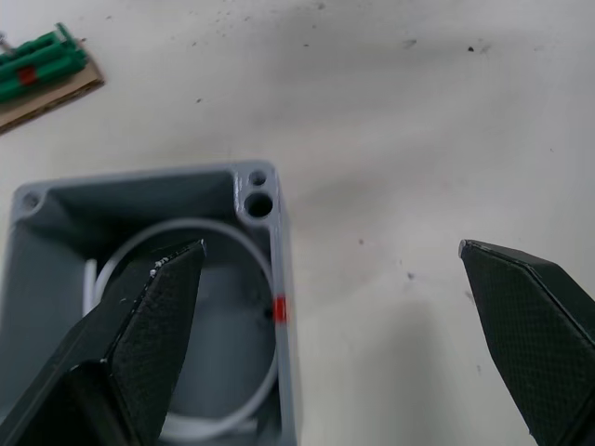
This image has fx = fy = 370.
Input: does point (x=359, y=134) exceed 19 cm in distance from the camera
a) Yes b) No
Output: b
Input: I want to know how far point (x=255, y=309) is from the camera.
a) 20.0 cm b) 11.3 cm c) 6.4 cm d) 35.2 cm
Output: b
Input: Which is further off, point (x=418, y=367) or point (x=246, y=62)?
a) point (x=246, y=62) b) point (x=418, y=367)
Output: a
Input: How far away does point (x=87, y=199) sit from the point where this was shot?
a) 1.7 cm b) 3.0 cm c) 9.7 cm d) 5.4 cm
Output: c
